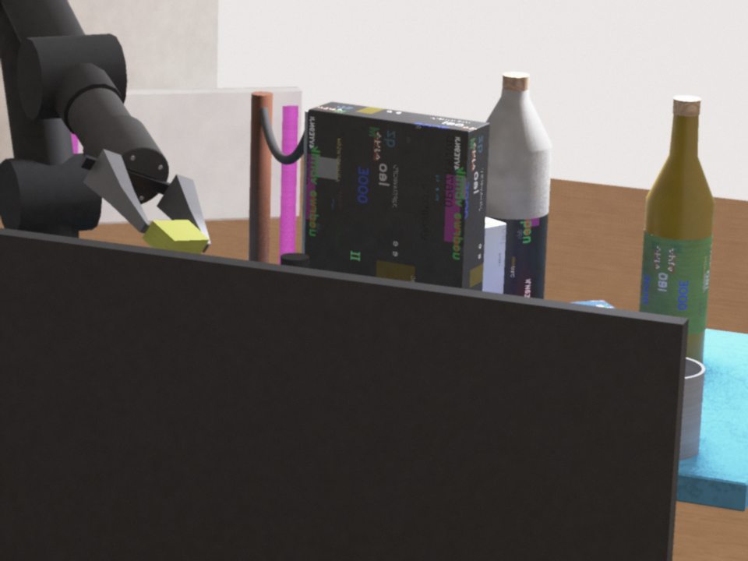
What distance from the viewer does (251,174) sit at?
116.70 inches

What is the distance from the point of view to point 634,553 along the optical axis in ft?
6.68

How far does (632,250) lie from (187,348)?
14.742 feet

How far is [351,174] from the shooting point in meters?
2.59

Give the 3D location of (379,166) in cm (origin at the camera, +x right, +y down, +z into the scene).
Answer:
(0.5, -12.0, 257.0)

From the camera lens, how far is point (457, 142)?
2.52 metres

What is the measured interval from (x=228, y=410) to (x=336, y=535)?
5.70 inches

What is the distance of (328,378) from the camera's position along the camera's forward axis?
209.9 cm

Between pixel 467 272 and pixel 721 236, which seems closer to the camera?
pixel 467 272

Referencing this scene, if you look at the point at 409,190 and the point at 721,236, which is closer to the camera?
the point at 409,190

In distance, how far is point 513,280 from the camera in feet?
9.04

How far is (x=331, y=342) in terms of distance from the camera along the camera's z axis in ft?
6.85

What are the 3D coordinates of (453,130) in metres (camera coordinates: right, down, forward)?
(0.082, -0.155, 2.520)

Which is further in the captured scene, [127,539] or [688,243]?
[688,243]

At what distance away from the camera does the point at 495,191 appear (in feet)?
8.97

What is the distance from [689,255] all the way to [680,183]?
80 millimetres

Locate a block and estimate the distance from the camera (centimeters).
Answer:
(175, 236), 230.0 centimeters

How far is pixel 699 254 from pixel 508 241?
8.40 inches
